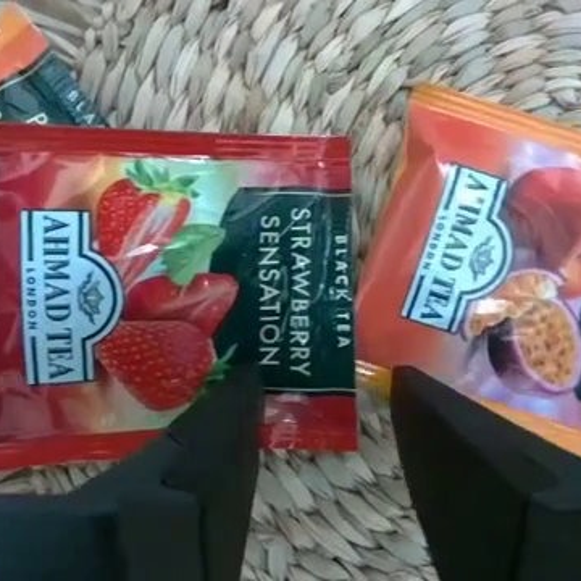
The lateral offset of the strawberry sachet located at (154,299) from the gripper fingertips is 3.4 centimeters left.
